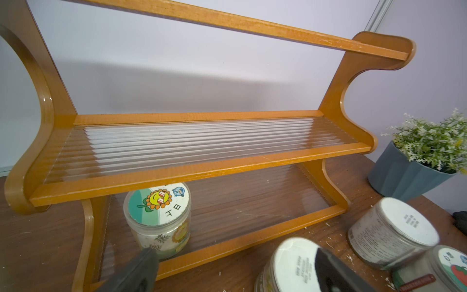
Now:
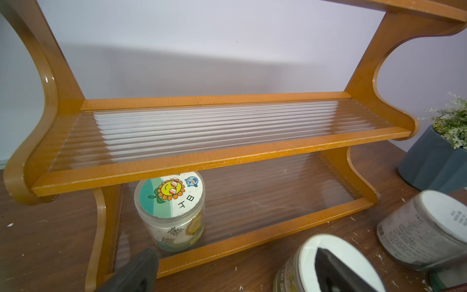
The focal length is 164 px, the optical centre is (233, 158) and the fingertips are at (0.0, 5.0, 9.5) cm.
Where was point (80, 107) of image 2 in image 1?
[73, 122]
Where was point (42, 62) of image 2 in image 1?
[41, 83]
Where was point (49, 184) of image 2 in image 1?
[46, 195]
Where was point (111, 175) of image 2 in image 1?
[104, 186]
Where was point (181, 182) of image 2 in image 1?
[169, 192]
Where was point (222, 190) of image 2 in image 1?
[208, 199]
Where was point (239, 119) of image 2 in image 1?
[224, 134]
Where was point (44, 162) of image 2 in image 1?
[40, 175]
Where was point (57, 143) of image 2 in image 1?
[52, 157]
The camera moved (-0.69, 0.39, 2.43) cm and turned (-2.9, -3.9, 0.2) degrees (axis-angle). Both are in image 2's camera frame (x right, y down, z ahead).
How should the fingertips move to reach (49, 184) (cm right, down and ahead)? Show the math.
In image 1: (46, 195)
Lens distortion: small
With the camera's turn undone = (46, 195) rotated by (2.9, 3.9, -0.2) degrees = (72, 185)
Parallax in x = 72 − 49 = 23 px
Pixels from centre = 72 − 233 = -161 px
Depth = (focal length × move right − pixels from centre × move ahead) ÷ parallax = (164 × (-0.69) − (-161) × 2.43) ÷ 23 = (-113.16 − (-391.23)) ÷ 23 = 278.07 ÷ 23 = 12.1 cm
Right of the camera ≈ -13.7 cm
Down from the camera ≈ 1.7 cm
Offset = (right, down, depth) − fingertips = (-13.7, 1.7, 12.1) − (0.0, 5.0, 9.5) = (-13.7, -3.3, 2.6) cm
Between the fingers? no
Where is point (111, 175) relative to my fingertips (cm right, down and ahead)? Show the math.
In image 1: (104, 186)
Lens distortion: small
With the camera's turn undone = (104, 186) rotated by (2.9, 3.9, -0.2) degrees = (122, 177)
Parallax in x = 122 − 111 = 11 px
Pixels from centre = 122 − 233 = -111 px
Depth = (focal length × move right − pixels from centre × move ahead) ÷ parallax = (164 × (-0.69) − (-111) × 2.43) ÷ 11 = (-113.16 − (-269.73)) ÷ 11 = 156.57 ÷ 11 = 14.2 cm
Right of the camera ≈ -10.6 cm
Down from the camera ≈ 1.3 cm
Offset = (right, down, depth) − fingertips = (-10.6, 1.3, 14.2) − (0.0, 5.0, 9.5) = (-10.6, -3.7, 4.7) cm
Between the fingers? no
